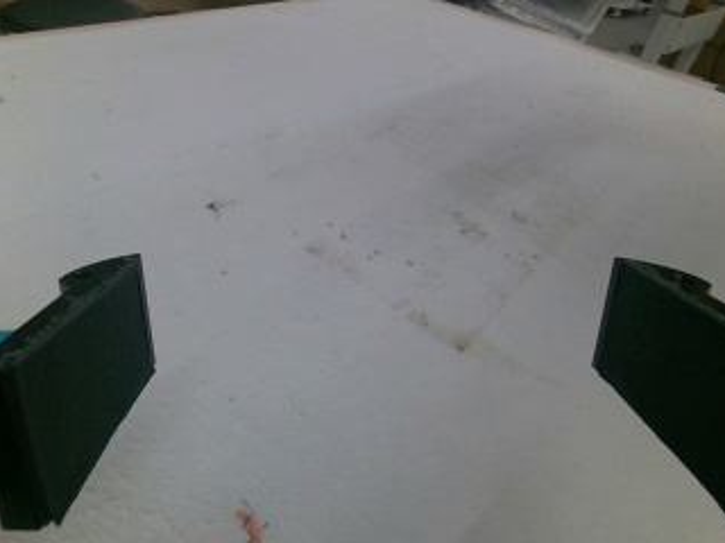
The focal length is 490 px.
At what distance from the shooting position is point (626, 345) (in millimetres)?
95

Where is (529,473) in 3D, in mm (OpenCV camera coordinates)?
(46, 57, 141)

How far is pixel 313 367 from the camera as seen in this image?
0.509ft

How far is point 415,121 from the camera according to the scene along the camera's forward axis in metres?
0.320

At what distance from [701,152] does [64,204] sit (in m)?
0.405

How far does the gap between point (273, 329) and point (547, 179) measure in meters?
0.196

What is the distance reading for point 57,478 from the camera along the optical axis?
0.205 ft

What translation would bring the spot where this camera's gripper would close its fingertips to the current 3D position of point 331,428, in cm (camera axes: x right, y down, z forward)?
(-1.1, 3.7, 2.6)

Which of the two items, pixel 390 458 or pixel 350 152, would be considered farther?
pixel 350 152

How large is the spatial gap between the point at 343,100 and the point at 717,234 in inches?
8.99

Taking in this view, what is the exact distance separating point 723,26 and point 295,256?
3.590 metres

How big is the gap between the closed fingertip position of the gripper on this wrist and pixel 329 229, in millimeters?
104

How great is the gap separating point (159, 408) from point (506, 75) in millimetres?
402

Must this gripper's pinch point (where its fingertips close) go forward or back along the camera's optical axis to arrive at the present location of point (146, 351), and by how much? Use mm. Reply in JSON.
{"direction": "back", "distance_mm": 24}

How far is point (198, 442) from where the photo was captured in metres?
0.129

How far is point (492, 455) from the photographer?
0.143 meters

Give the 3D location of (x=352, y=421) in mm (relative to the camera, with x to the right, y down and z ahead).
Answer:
(-3, 44, 143)

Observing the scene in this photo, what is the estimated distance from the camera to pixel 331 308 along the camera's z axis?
17.6 cm

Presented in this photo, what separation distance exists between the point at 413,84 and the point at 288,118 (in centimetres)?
12.6

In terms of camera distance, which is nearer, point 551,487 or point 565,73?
point 551,487

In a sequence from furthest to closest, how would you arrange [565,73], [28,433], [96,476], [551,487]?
[565,73] → [551,487] → [96,476] → [28,433]

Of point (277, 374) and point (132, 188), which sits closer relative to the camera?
point (277, 374)

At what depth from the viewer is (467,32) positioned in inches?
20.60

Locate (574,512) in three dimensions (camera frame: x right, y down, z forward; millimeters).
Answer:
(56, 64, 135)

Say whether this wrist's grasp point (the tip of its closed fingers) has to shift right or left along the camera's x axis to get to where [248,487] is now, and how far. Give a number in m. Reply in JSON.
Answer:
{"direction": "left", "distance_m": 0.031}

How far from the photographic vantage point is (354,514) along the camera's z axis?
0.123 m

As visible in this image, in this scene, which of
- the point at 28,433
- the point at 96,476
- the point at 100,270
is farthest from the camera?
the point at 96,476
